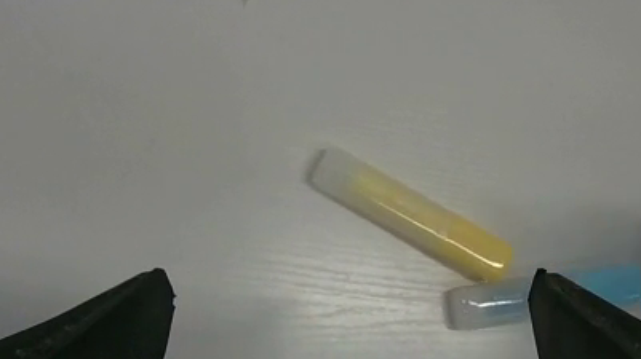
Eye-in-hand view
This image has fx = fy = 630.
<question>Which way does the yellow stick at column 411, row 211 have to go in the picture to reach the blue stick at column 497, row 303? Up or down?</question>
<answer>down</answer>
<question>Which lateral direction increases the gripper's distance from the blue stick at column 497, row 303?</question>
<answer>left</answer>
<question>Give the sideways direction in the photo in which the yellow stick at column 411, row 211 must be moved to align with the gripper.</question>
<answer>left</answer>
